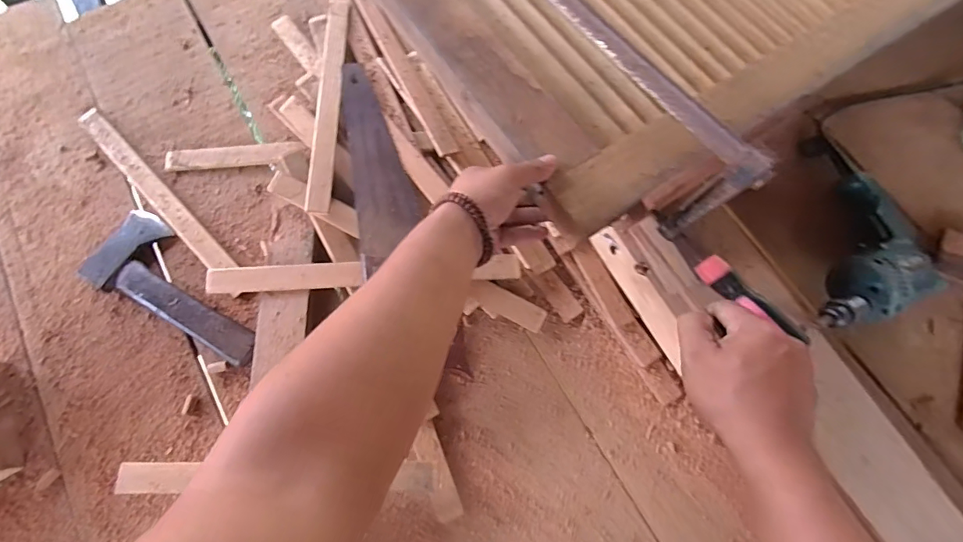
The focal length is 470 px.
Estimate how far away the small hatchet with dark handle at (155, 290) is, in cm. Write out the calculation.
Edge pixels: (86, 258), (252, 353)
Real size ≈ 25.7 cm
Apparent size = √((252 − 86)² + (353 − 258)²) = 191 px
Distance = focal length × real size ÷ apparent size = 470 × 25.7 ÷ 191 = 63.2 cm
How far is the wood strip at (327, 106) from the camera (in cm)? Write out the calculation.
Edge pixels: (339, 0), (316, 213)
Real size ≈ 31.4 cm
Apparent size = √((339 − 316)² + (213 − 0)²) = 214 px
Distance = focal length × real size ÷ apparent size = 470 × 31.4 ÷ 214 = 69.0 cm
